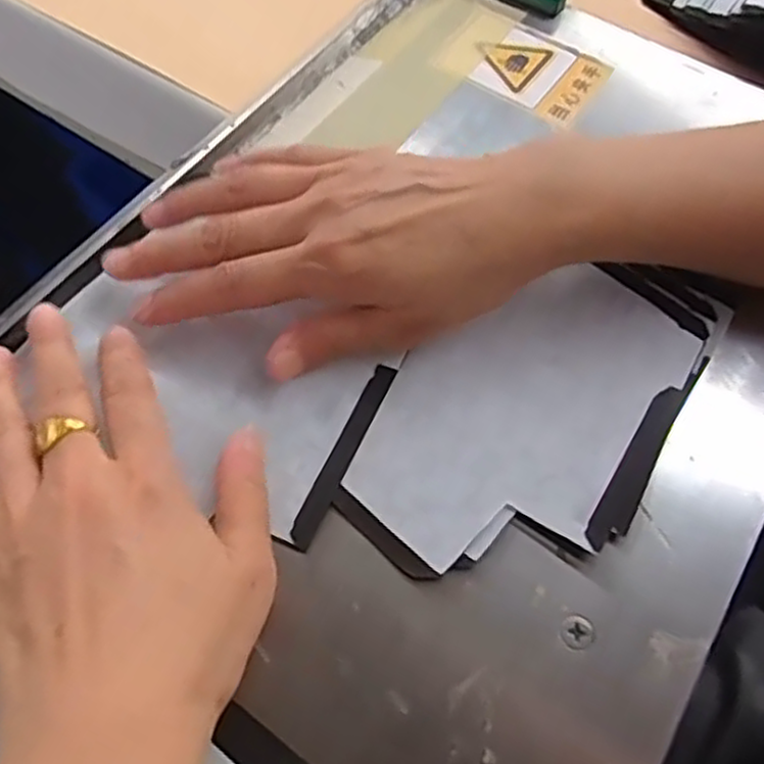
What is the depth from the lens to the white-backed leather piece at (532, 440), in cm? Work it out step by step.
Opposite edges: (594, 264), (434, 579)
Actual size across the view ≈ 14.4 cm
Size in the image = √((594 - 434)² + (579 - 264)²) = 353 px
Focal length ≈ 740 px
Depth = focal length · actual size / size in the image = 740 · 14.4 / 353 = 30.2 cm
